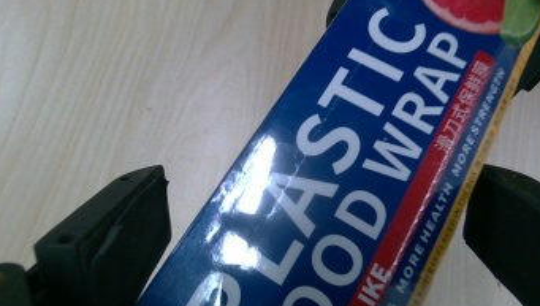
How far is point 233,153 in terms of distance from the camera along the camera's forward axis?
8.00 inches

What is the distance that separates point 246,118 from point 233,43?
0.164 feet

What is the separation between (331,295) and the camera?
6.9 centimetres

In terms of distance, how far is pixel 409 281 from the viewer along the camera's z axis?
69 millimetres

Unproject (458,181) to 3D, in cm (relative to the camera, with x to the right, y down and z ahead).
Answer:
(4.2, 0.6, 7.5)

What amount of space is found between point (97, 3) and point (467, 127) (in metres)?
0.231

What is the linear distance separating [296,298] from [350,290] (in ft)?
0.037

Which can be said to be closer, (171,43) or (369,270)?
(369,270)

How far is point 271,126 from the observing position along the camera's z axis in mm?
80

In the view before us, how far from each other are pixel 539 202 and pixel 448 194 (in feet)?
0.054

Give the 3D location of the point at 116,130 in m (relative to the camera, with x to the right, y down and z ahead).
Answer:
(-0.090, -0.013, 0.205)

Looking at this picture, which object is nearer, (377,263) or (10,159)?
(377,263)

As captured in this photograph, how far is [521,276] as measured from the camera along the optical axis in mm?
68

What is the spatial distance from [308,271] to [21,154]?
7.86 inches

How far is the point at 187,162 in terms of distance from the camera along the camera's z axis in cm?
20.1

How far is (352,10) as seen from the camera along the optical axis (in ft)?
0.289

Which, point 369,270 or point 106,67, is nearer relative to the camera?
point 369,270

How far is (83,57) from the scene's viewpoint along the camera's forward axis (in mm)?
215

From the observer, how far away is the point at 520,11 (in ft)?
0.293

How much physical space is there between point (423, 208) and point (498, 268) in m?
0.024

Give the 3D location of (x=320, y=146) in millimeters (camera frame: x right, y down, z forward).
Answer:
(12, -1, 78)
